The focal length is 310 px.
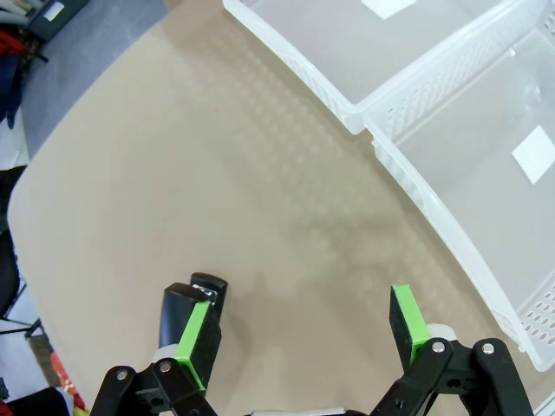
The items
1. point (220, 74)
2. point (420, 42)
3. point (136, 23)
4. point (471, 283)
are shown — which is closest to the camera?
point (471, 283)

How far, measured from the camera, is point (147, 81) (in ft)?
1.02

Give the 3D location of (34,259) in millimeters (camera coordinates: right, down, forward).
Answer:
(-330, 62, 330)

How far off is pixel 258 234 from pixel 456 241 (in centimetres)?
15.8

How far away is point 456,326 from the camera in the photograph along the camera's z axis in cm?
22.0

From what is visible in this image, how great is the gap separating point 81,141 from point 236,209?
229mm

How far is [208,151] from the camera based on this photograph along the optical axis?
0.28 m

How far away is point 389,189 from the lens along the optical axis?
0.803 ft

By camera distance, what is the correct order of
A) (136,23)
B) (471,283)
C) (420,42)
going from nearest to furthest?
(471,283)
(420,42)
(136,23)

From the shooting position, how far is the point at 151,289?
0.28 metres

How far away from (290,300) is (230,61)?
0.773 ft

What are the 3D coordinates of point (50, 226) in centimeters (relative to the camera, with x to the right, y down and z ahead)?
(-29.0, 1.7, 32.6)

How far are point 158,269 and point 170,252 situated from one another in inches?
0.84

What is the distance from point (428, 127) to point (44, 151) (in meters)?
0.46

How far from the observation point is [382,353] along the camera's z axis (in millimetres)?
232

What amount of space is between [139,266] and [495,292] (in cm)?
30.0

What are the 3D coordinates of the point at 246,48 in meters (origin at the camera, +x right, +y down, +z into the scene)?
(-0.033, -0.167, 0.288)

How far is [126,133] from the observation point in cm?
30.9

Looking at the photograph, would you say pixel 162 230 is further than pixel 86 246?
No

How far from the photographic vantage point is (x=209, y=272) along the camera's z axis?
0.27 m

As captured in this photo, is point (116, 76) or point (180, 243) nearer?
point (180, 243)

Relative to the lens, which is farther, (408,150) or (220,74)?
(220,74)

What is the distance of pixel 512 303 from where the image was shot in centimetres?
20.7
